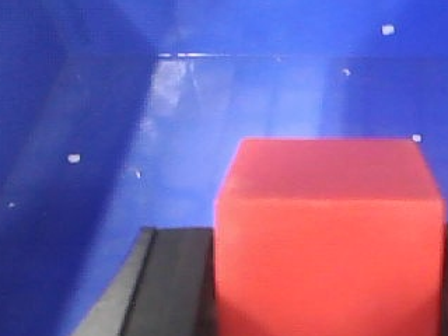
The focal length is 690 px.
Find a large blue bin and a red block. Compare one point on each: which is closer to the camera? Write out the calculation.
Large blue bin: pixel (116, 0), depth ≈ 47.4 cm
Red block: pixel (331, 224), depth ≈ 10.5 cm
Depths: 10.5 < 47.4
Closer to the camera: red block
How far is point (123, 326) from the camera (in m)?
0.089
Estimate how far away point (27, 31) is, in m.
0.456
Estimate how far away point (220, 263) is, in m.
0.107
